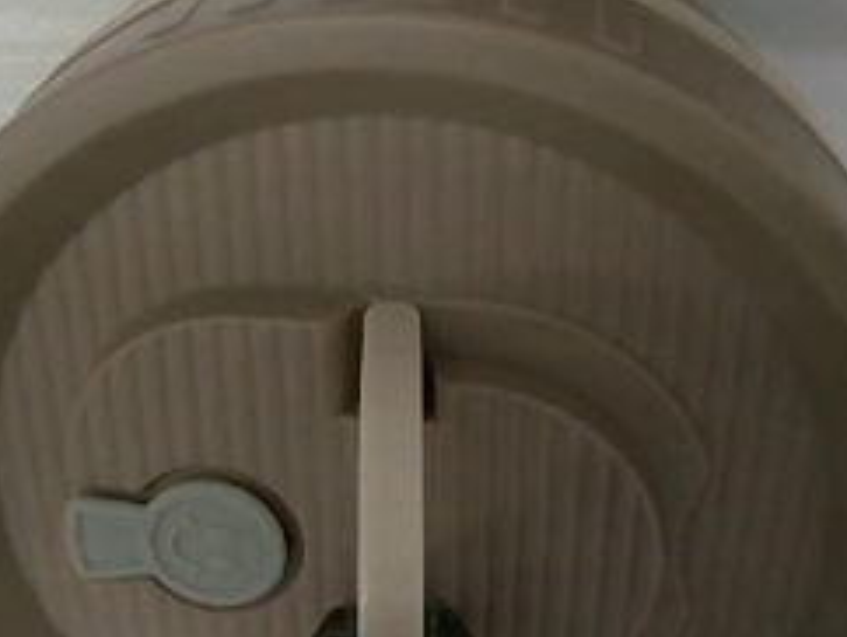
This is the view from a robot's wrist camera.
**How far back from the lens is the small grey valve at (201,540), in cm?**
14.2 cm

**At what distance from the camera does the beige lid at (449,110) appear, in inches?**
4.5 in

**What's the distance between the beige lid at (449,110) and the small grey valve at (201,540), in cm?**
5.2 cm

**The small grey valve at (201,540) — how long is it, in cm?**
2.4 cm

